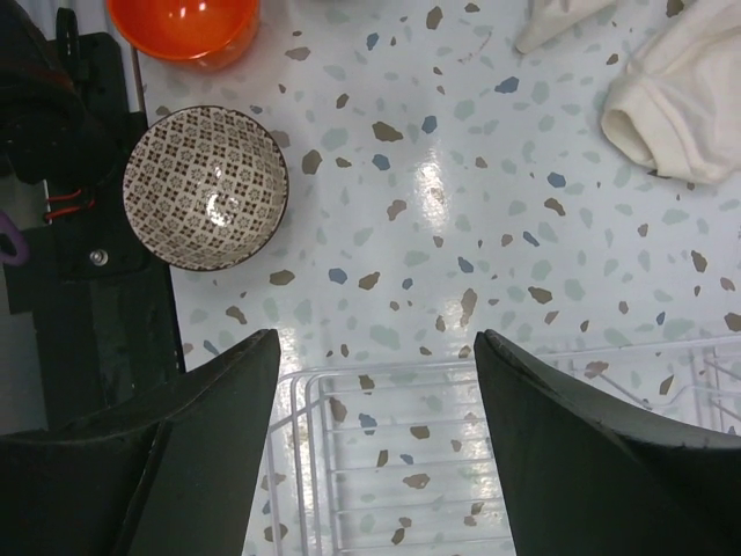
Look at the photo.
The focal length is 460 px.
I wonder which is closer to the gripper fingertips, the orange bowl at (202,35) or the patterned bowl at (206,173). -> The patterned bowl.
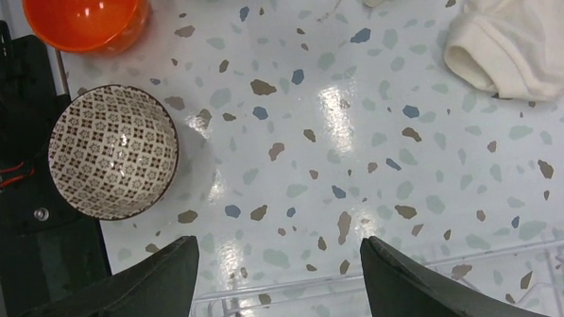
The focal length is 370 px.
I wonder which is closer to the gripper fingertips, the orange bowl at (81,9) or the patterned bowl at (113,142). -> The patterned bowl.
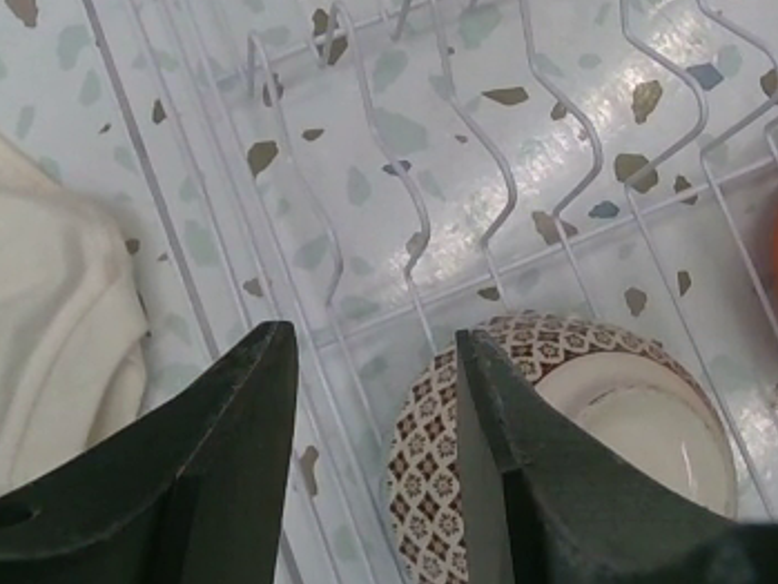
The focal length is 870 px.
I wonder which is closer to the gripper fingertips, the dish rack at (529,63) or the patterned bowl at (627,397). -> The patterned bowl.
